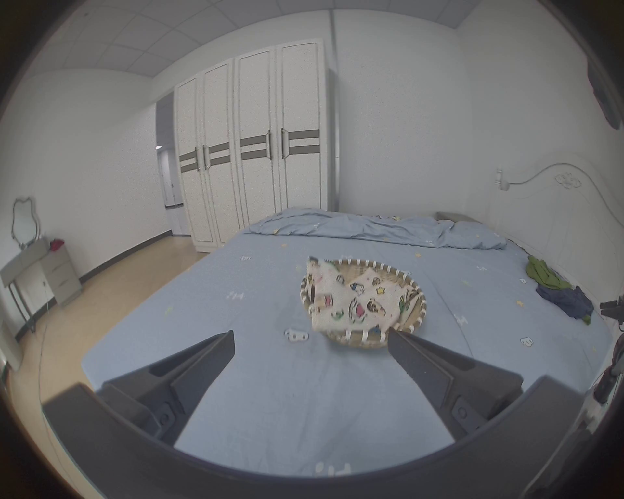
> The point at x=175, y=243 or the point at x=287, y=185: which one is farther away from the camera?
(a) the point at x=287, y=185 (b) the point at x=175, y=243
b
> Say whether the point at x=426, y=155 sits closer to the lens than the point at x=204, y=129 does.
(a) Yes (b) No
b
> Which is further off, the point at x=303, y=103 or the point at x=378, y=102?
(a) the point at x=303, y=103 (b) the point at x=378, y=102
b
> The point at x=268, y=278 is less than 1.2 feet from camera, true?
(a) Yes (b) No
b
